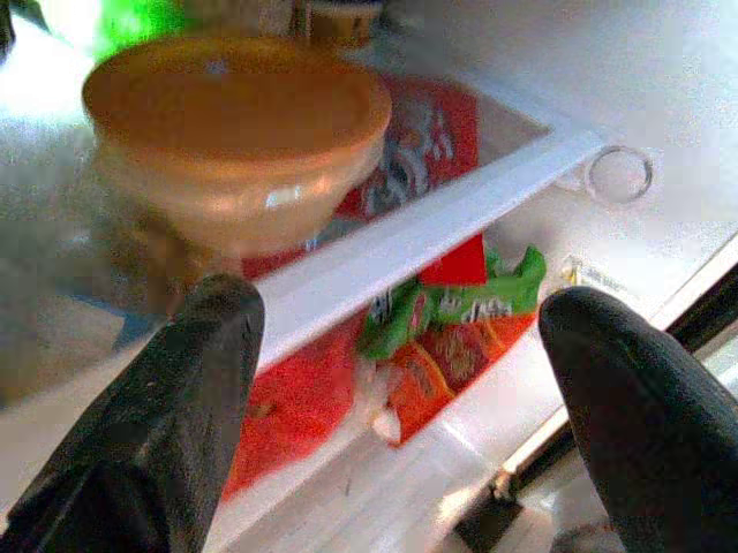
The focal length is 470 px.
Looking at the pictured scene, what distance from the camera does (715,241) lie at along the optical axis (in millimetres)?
338

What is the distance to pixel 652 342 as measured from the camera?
73 millimetres

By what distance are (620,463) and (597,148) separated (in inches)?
12.03

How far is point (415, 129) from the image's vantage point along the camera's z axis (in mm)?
364

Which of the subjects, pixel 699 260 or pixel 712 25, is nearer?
pixel 712 25

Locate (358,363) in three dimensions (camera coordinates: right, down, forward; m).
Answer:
(-0.012, 0.062, 0.329)

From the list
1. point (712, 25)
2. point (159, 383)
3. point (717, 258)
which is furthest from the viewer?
point (717, 258)

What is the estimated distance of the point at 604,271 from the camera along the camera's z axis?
40.1 centimetres

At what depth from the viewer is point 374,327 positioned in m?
0.328

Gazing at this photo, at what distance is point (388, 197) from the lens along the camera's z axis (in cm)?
33.0

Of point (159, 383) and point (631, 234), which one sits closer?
point (159, 383)

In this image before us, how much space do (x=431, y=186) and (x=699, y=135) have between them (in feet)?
0.586

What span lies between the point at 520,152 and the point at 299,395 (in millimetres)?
210

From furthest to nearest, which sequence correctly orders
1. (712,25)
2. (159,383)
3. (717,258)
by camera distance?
(717,258), (712,25), (159,383)

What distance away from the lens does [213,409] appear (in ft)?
0.240

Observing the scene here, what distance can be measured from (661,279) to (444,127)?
0.213 meters

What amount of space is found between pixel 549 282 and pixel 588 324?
1.233 ft

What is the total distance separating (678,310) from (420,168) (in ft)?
0.798

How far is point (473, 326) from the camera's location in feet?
1.356

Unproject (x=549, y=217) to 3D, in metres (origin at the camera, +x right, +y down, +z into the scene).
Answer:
(0.150, -0.050, 0.404)

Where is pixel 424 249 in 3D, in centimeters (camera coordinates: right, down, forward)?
(2.3, -1.2, 21.9)

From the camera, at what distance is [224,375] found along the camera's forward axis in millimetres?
78

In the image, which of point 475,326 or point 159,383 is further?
point 475,326
